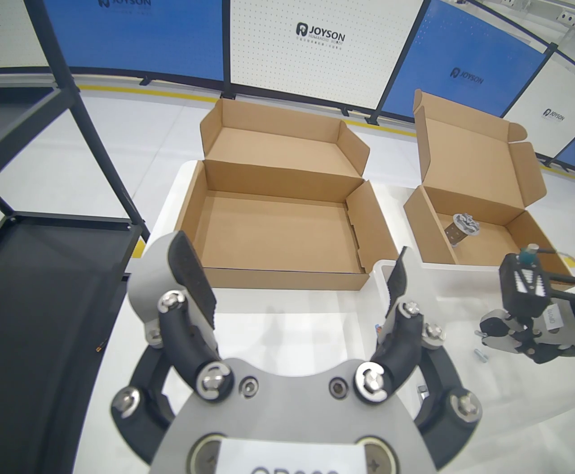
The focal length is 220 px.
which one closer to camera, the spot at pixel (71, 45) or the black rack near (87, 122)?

the black rack near (87, 122)

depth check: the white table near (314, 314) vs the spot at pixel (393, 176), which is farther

the spot at pixel (393, 176)

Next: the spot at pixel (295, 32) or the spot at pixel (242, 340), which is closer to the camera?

the spot at pixel (242, 340)

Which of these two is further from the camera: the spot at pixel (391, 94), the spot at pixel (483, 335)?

the spot at pixel (391, 94)

